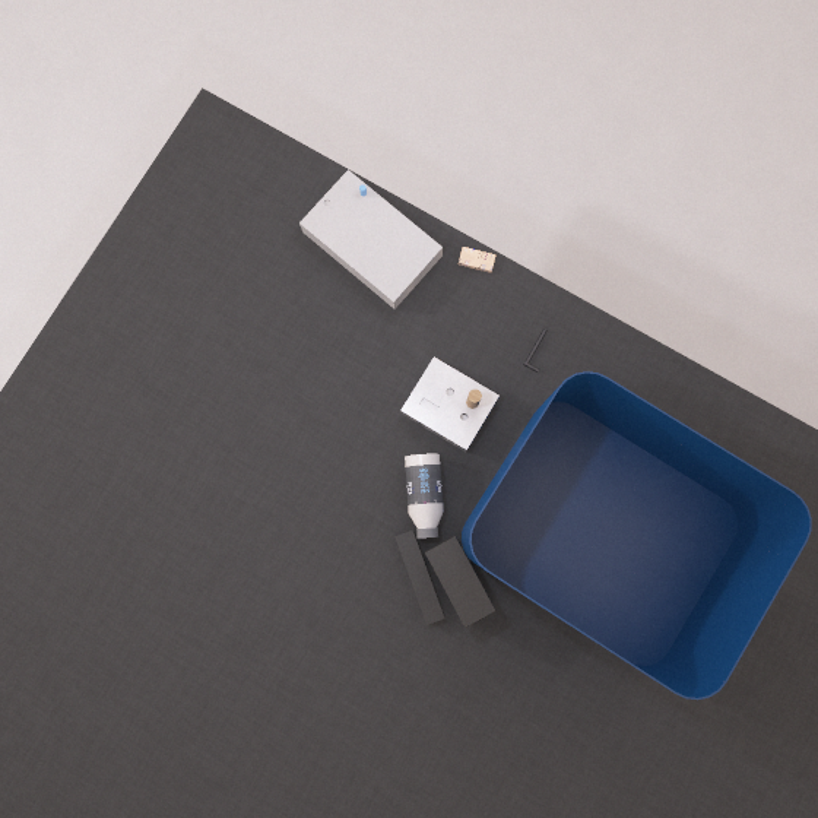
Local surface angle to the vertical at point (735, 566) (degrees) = 0
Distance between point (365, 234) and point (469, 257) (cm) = 15.8
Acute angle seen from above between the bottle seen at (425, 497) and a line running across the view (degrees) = 86
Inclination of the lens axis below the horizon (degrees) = 82
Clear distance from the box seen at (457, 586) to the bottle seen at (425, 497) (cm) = 0.9
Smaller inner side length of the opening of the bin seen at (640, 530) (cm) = 26.6
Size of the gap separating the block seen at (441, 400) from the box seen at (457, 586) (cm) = 12.1
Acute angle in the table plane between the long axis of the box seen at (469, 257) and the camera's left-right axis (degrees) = 15
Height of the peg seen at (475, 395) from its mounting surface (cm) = 6.0
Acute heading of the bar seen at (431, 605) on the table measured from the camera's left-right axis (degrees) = 70
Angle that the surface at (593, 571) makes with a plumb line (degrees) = 90
